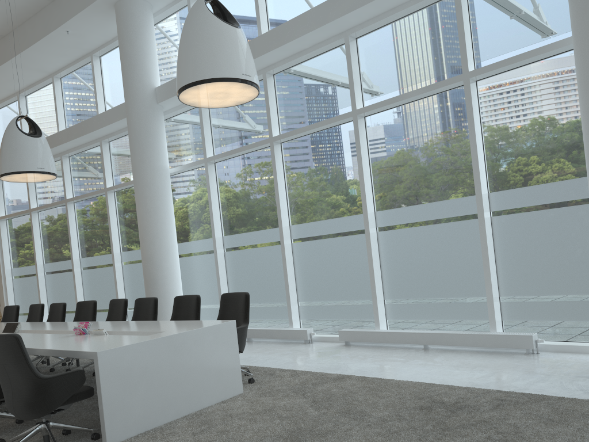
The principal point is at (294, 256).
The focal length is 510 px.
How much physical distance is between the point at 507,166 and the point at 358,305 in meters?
2.75

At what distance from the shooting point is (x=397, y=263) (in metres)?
6.87

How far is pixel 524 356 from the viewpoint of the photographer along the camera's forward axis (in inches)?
211

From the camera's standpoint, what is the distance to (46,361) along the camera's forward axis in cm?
795

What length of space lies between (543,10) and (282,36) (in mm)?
3382

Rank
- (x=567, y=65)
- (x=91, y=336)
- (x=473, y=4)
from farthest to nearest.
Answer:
(x=473, y=4) → (x=567, y=65) → (x=91, y=336)

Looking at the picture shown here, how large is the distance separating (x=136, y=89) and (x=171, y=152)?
1.34 meters

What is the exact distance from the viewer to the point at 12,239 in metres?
13.6

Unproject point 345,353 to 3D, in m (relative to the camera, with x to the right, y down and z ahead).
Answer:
(0.66, 1.24, 6.57)

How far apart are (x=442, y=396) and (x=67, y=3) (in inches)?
379

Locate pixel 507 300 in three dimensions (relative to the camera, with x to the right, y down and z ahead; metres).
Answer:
(2.46, 0.51, 5.91)

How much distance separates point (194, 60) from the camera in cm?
504

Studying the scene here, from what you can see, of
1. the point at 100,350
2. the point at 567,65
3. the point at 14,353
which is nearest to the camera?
the point at 14,353

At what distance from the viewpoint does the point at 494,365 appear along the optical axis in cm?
515

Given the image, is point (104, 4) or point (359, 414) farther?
point (104, 4)

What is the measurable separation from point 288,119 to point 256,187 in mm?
1245

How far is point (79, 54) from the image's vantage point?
36.3ft

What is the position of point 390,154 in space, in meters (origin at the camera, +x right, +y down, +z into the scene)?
(1.29, -1.36, 6.81)

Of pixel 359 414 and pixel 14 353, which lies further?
pixel 359 414

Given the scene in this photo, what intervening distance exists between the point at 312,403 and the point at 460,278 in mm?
2810

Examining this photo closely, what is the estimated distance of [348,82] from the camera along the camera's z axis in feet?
22.9

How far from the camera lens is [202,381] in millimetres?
4675

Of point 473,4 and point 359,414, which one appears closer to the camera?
point 359,414
